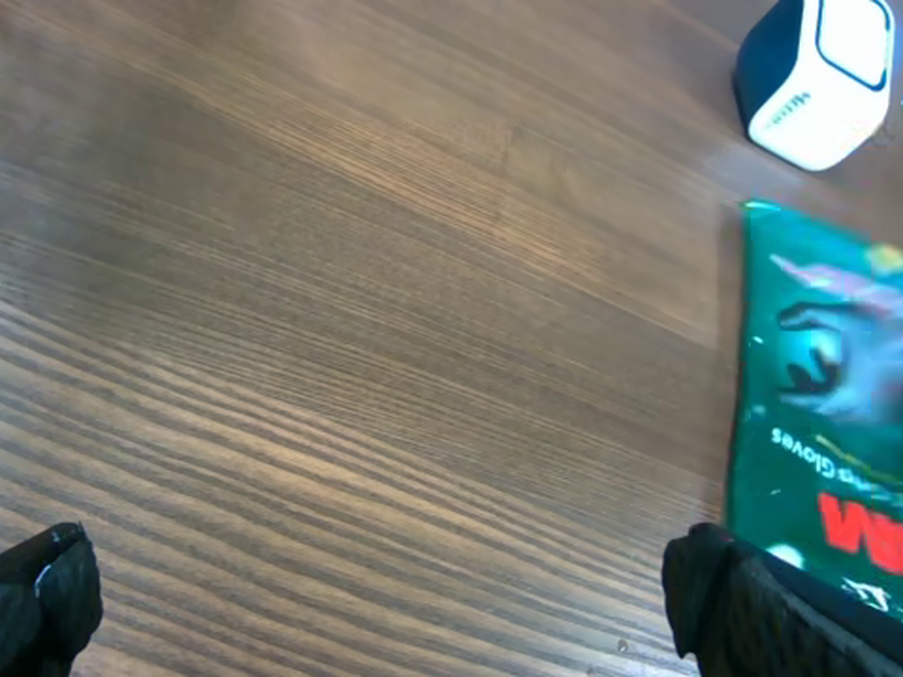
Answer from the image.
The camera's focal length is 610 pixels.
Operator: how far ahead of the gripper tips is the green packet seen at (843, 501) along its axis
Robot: 6.7 inches
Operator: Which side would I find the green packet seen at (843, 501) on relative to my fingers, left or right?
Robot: Right
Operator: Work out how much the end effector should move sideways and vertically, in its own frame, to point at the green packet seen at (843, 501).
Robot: Right by 9.1 inches, then down by 5.4 inches
